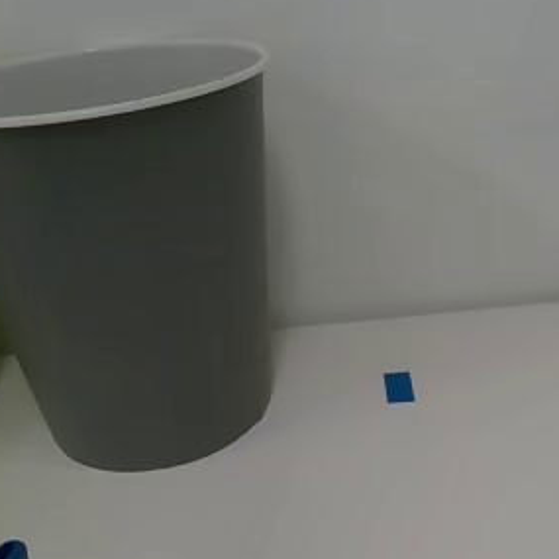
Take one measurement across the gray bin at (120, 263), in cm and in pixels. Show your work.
True size ≈ 28.8 cm
Edge pixels: (78, 53), (100, 469)
Size in pixels = √((100 - 78)² + (469 - 53)²) = 417 px
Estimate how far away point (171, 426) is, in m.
0.489
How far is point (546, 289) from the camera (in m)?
0.617
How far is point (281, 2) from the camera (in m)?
0.519
